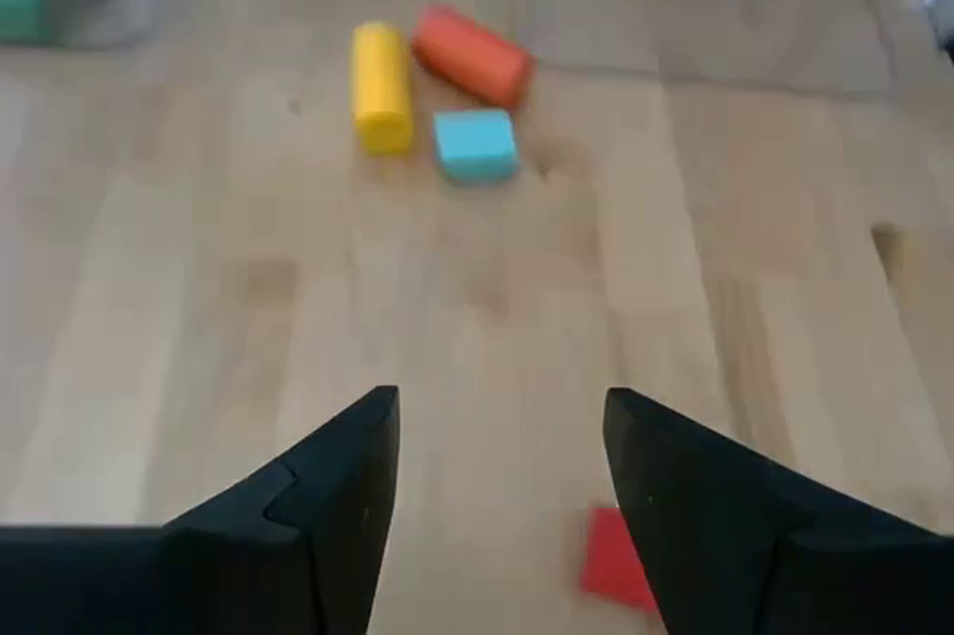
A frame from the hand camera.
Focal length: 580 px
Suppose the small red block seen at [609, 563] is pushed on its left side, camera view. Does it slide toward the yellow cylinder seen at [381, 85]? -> No
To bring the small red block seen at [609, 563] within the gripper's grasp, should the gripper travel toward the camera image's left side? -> No
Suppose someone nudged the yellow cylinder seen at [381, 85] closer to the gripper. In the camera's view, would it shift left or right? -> Right
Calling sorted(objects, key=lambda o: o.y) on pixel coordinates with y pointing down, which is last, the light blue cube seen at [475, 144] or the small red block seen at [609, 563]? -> The small red block
